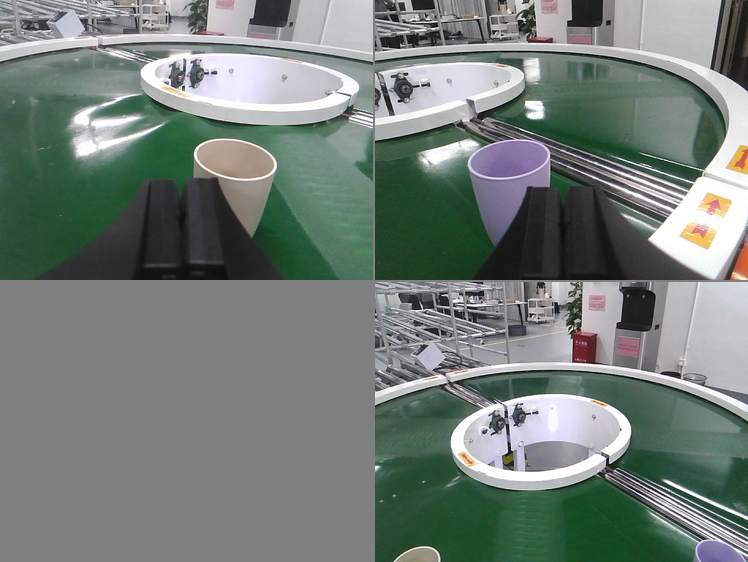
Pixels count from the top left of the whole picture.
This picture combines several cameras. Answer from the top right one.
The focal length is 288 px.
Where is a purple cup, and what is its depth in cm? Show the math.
Pixel: (505, 192)
Edges: (476, 199), (550, 178)
Size in the image = √((550 - 476)² + (199 - 178)²) = 77 px
Actual size ≈ 6.9 cm
Distance from the camera = focal length × actual size / size in the image = 288 × 6.9 / 77 = 25.8 cm
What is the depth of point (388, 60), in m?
1.401
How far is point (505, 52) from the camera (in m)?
1.493
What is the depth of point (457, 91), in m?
1.080
